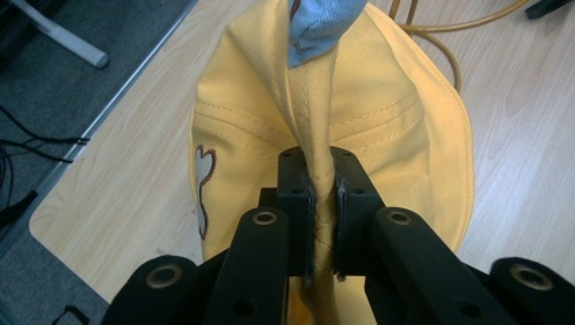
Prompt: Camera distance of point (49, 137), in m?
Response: 1.213

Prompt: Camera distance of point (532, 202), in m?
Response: 0.313

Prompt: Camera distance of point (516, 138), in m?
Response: 0.335

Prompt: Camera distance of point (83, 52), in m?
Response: 1.276

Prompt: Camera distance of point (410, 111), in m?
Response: 0.148

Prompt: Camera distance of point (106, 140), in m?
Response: 0.420

